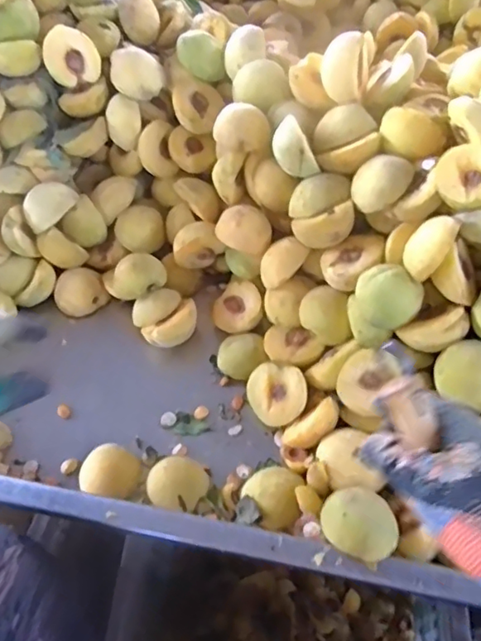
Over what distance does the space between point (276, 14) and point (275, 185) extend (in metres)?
0.426

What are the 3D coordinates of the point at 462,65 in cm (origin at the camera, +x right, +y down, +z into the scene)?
(22.4, -25.7, 57.0)

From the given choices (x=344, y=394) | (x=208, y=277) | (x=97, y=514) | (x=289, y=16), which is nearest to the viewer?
(x=97, y=514)

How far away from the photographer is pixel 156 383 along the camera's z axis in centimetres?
59.2

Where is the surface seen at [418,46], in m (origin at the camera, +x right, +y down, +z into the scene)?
(0.194, -0.299, 0.615)

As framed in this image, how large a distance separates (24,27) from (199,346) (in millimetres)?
399

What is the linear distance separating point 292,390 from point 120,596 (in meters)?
0.290

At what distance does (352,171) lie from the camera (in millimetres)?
552

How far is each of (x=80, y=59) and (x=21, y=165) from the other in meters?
0.137

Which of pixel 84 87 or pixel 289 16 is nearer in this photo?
pixel 84 87

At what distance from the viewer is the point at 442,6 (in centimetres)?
81.6

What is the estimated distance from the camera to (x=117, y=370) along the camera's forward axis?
1.983ft

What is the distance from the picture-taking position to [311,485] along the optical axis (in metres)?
0.482

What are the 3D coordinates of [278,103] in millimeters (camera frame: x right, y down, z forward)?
(42, -239, 621)

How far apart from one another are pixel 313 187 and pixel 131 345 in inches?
10.28

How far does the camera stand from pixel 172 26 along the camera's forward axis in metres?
0.692

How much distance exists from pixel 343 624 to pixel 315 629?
0.035 meters

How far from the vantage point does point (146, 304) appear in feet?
1.991

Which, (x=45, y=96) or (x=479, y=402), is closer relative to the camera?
(x=479, y=402)

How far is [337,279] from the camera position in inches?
21.36

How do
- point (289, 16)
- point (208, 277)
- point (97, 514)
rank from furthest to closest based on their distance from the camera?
point (289, 16) → point (208, 277) → point (97, 514)

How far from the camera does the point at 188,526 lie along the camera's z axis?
0.448 m

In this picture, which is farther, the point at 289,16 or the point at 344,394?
the point at 289,16
